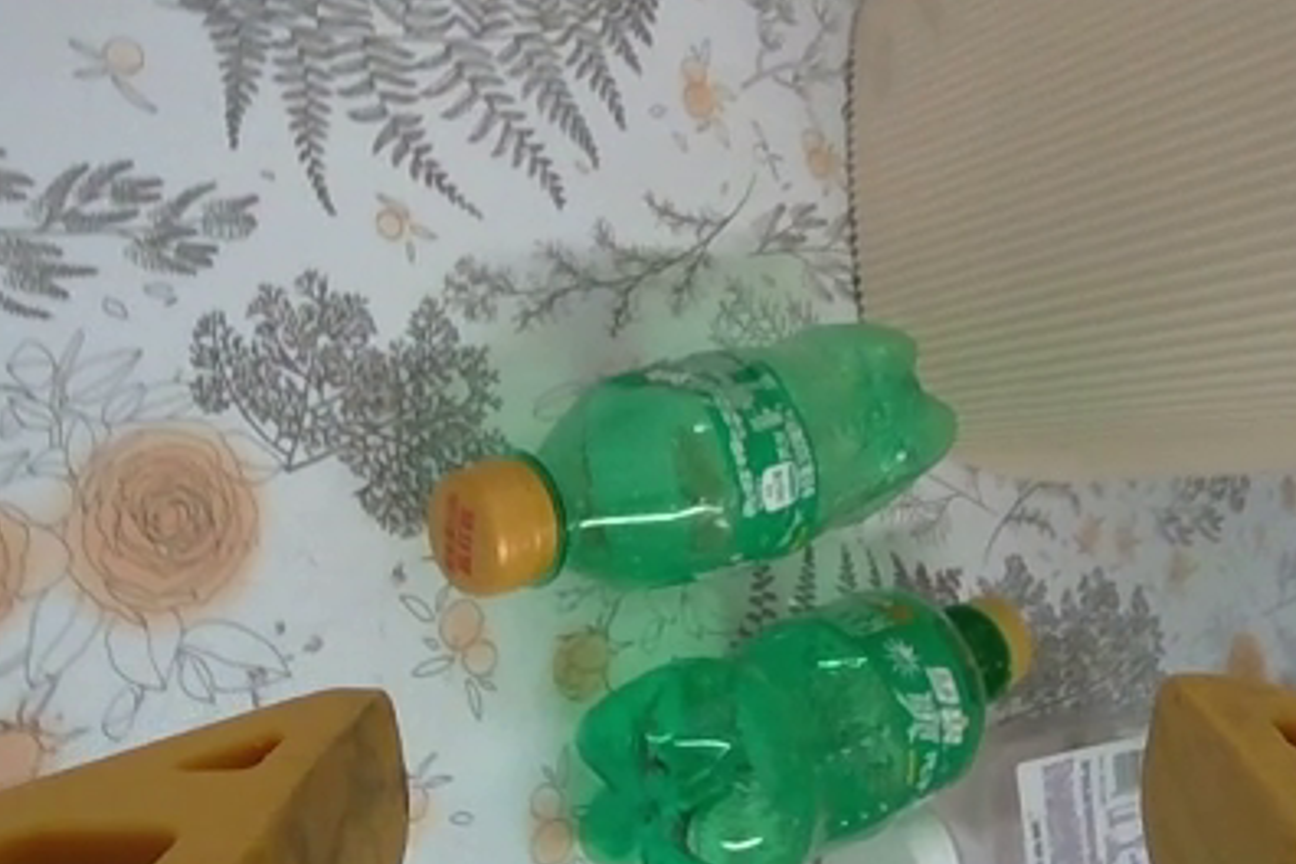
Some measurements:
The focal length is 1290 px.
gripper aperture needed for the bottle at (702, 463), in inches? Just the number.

2.1

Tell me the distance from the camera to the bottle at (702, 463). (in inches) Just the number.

12.3

